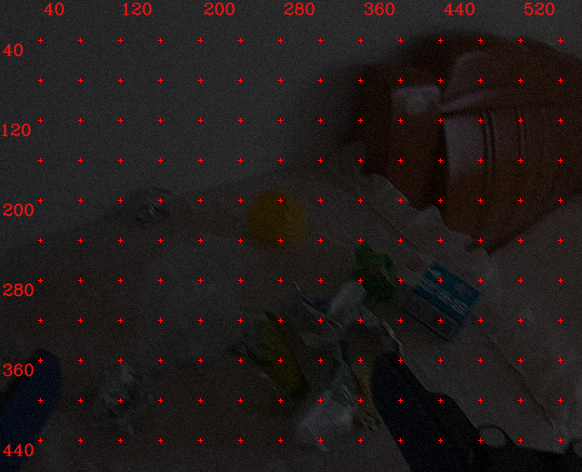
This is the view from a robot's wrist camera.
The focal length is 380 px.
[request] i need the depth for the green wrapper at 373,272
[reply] 41.5 cm.
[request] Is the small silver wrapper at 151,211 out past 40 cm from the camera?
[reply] Yep.
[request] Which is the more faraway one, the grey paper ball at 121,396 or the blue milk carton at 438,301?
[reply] The blue milk carton.
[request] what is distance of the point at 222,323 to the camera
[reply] 35.9 cm.
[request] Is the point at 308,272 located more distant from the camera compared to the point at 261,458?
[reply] Yep.
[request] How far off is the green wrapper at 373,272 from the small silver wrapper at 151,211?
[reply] 32.2 cm.
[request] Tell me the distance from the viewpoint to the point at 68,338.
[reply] 36.5 cm.
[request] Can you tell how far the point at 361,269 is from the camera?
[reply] 41.8 cm.
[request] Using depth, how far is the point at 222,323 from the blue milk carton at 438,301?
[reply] 24.3 cm.
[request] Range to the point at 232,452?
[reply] 30.2 cm.
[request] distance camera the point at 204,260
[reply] 38.7 cm.
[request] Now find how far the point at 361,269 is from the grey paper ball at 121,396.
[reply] 28.0 cm.
